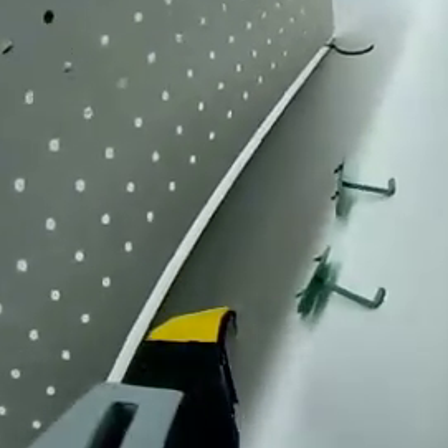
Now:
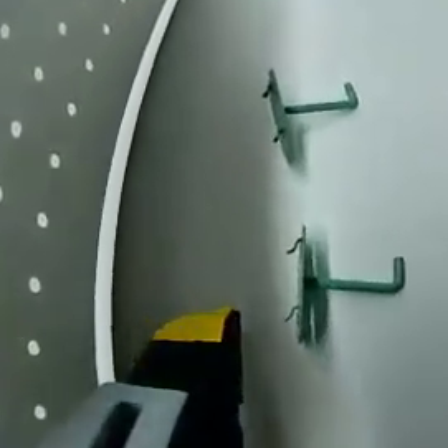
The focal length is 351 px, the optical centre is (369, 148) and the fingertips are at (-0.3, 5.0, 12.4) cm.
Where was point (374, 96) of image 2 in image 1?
[412, 191]
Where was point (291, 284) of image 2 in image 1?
[306, 277]
